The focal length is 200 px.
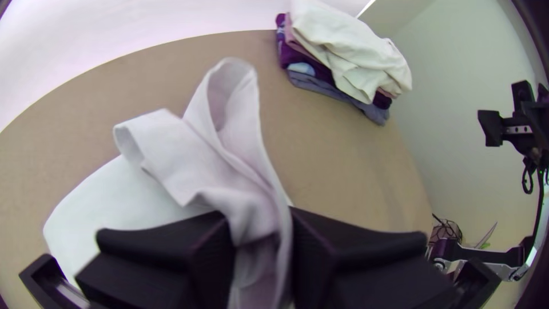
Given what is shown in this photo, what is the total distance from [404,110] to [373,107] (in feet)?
4.020

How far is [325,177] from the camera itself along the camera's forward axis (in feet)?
1.016

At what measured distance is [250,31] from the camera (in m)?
0.357

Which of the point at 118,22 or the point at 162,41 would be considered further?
the point at 162,41

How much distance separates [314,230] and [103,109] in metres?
0.283

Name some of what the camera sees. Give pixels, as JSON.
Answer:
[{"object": "t-shirt", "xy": [189, 154]}]

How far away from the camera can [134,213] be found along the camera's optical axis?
0.547 ft

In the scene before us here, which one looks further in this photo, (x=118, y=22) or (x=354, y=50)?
(x=354, y=50)

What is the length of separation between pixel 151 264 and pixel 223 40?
0.375 metres

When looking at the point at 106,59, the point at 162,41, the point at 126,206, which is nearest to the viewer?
the point at 126,206

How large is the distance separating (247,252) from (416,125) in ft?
5.436

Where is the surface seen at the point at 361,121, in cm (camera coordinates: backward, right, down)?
(-41.0, 23.3, -8.6)

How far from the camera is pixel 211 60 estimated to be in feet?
0.957

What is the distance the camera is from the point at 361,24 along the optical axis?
327mm

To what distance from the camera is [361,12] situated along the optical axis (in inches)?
23.36

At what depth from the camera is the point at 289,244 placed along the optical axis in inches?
3.33

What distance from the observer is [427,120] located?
1075 mm

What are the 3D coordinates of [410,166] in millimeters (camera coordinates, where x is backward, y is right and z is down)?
(-472, 456, 26)
